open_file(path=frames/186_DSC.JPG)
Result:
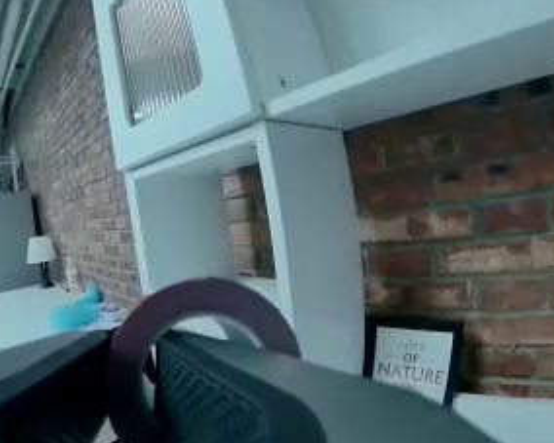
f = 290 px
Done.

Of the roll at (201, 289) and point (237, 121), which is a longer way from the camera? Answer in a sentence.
Between point (237, 121) and the roll at (201, 289), the one that lies farther from the camera is point (237, 121).
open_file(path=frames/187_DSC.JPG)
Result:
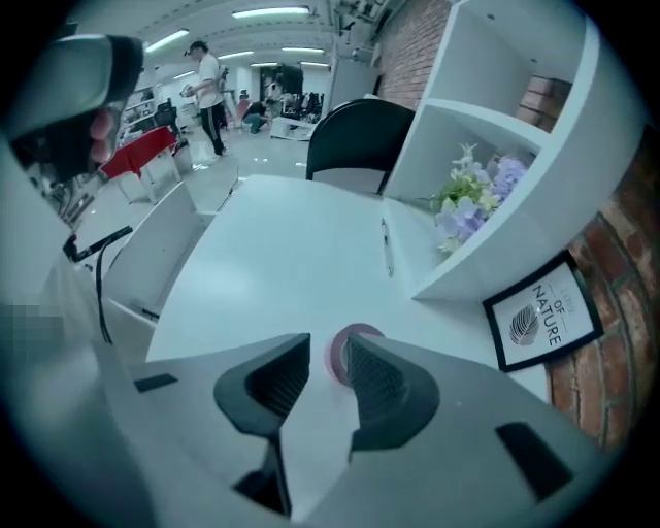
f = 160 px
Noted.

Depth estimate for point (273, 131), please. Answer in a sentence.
From the look of it, point (273, 131) is 109.0 inches from the camera.
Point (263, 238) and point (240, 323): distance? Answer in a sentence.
Measured point to point, point (263, 238) and point (240, 323) are 5.5 inches apart.
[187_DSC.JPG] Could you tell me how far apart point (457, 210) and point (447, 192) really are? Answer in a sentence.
Measured point to point, point (457, 210) and point (447, 192) are 2.2 inches apart.
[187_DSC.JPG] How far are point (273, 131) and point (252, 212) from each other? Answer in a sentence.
A straight line from point (273, 131) to point (252, 212) would be 150.6 inches long.
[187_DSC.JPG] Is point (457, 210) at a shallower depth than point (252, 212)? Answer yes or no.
Yes
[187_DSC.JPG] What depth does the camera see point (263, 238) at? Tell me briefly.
The camera is separated from point (263, 238) by 9.9 inches.
